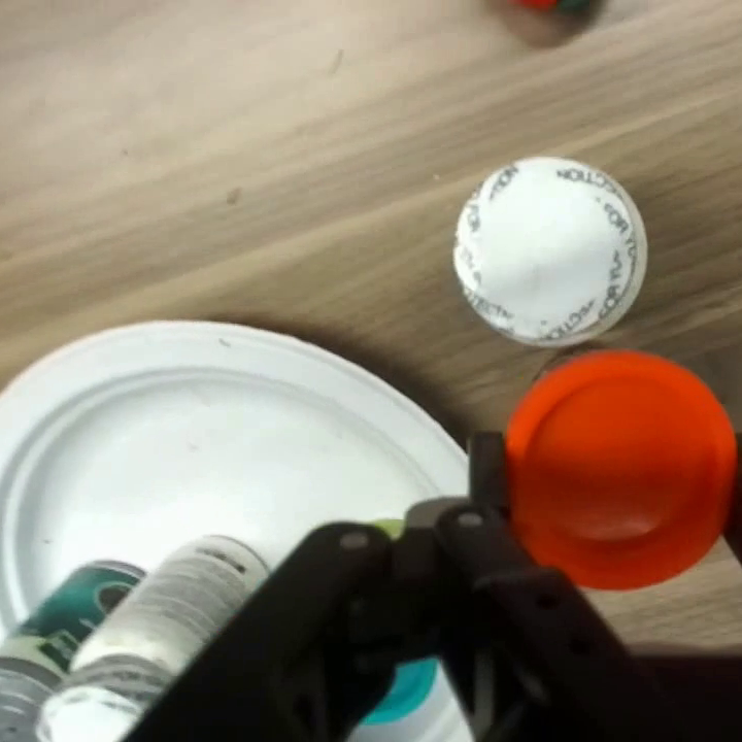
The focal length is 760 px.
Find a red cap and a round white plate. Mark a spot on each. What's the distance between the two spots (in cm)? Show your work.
Red cap: pixel (618, 431), depth: about 16.0 cm
Round white plate: pixel (182, 431), depth: about 27.8 cm
Gap in the image plane: about 13.8 cm
Depth gap = 27.8 - 16.0 = 11.8 cm
Distance = sqrt(gap in the image plane^2 + depth gap^2) = sqrt(13.8^2 + 11.8^2) = 18.2 cm
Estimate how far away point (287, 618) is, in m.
0.099
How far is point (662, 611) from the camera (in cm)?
28.3
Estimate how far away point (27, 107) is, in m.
0.252
